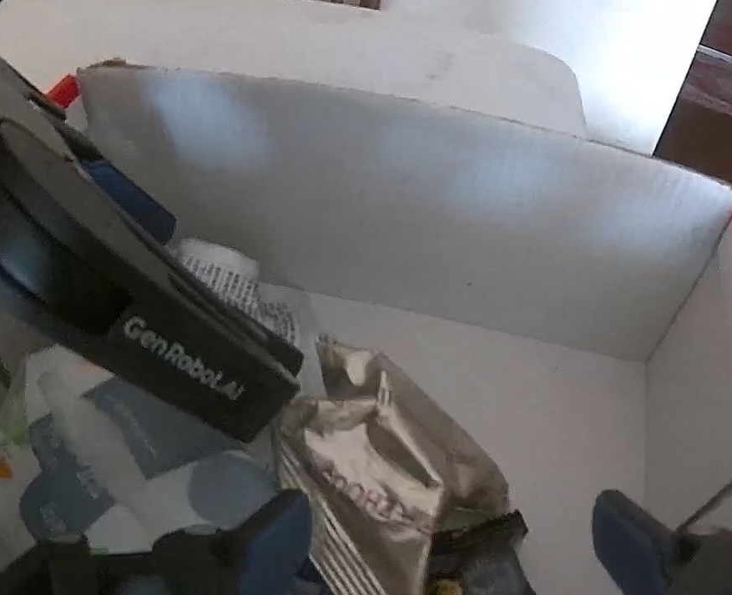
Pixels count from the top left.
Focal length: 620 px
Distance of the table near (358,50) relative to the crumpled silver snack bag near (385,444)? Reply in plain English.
The 3D distance between the crumpled silver snack bag near (385,444) and the table near (358,50) comes to 38.0 cm.
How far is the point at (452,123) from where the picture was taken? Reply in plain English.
The estimated depth of the point at (452,123) from the camera is 21.6 cm.
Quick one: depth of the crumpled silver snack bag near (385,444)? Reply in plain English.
Relative to the camera, the crumpled silver snack bag near (385,444) sits at a depth of 17.7 cm.
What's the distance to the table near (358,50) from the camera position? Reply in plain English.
Looking through the camera, the table near (358,50) is about 47.1 cm away.
